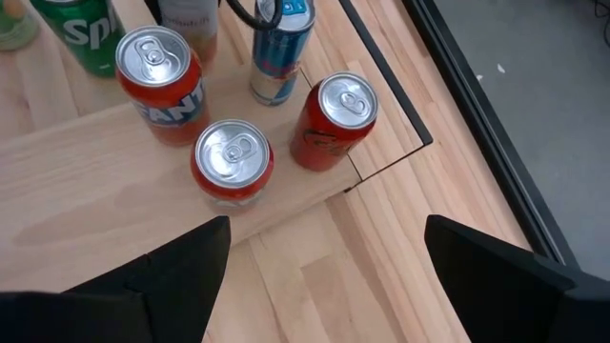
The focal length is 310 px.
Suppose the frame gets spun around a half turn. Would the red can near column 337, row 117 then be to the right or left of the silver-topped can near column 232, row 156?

Left

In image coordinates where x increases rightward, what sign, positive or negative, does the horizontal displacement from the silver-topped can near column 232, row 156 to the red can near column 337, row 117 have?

Positive

